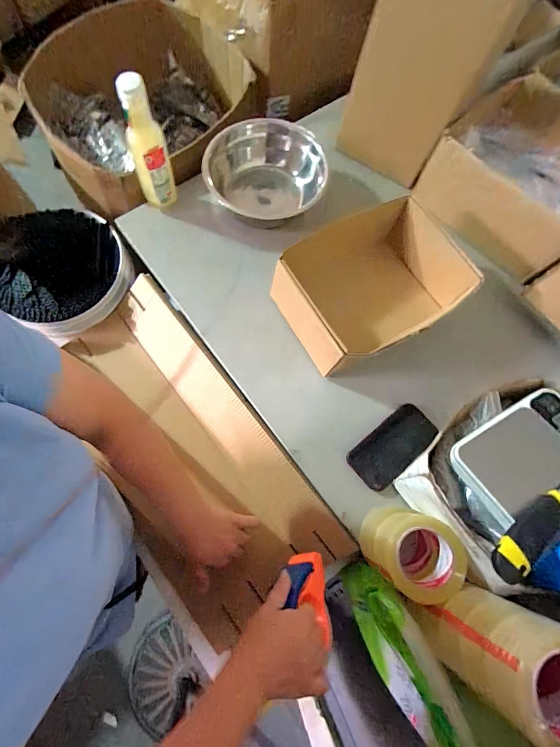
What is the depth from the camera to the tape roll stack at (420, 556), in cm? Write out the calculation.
Edge pixels: (371, 510), (458, 593)
Physical size across the line of sight ≈ 18.1 cm
Size in the image = √((458 − 371)² + (593 − 510)²) = 120 px
Focal length ≈ 300 px
Depth = focal length × physical size / size in the image = 300 × 18.1 / 120 = 45.2 cm
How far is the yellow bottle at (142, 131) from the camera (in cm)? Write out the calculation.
Edge pixels: (128, 71), (162, 208)
Physical size across the line of sight ≈ 26.5 cm
Size in the image = √((162 − 128)² + (208 − 71)²) = 141 px
Depth = focal length × physical size / size in the image = 300 × 26.5 / 141 = 56.4 cm
